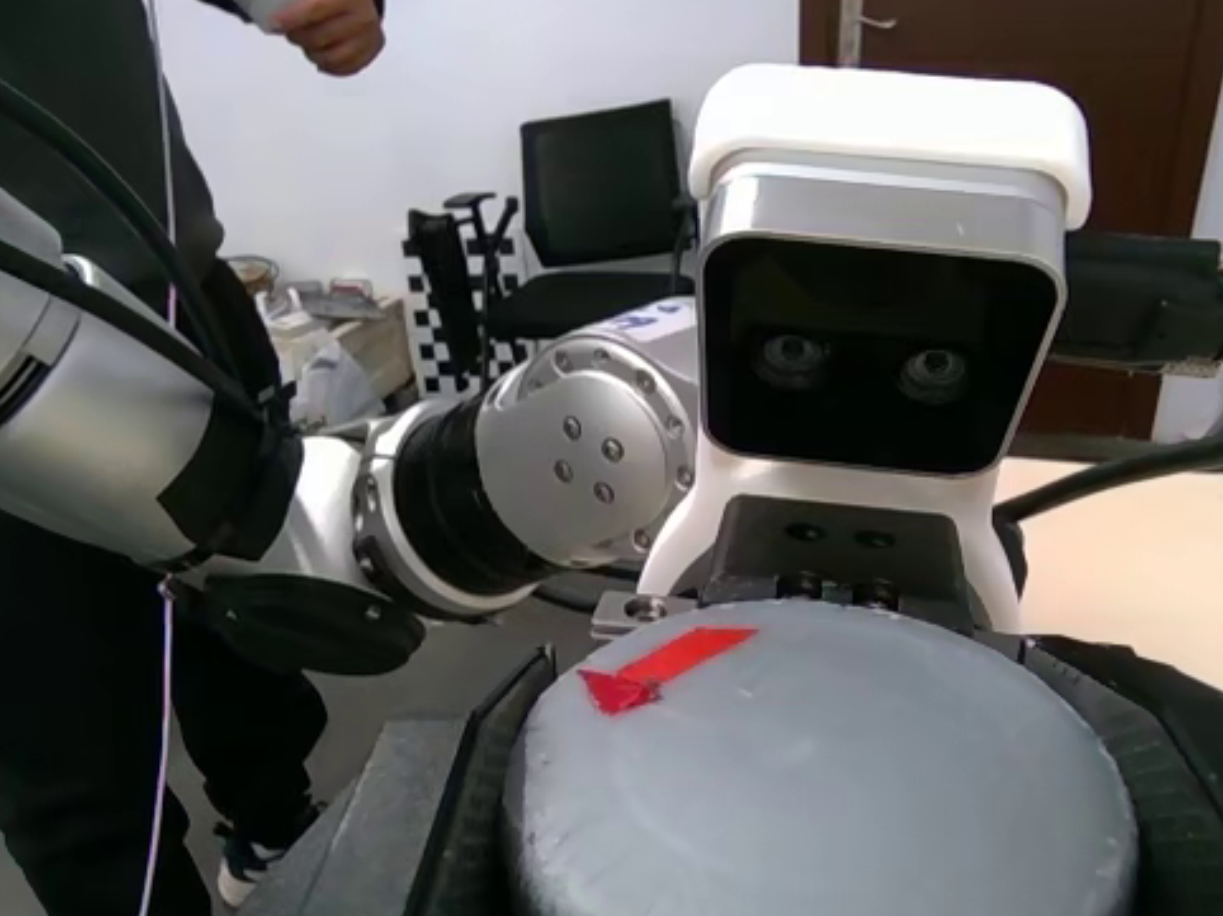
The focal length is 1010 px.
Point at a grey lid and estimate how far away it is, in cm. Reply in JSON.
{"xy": [828, 874], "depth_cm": 6.6}
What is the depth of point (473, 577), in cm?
29.8
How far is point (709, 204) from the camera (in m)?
0.119
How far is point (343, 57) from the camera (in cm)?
80.7
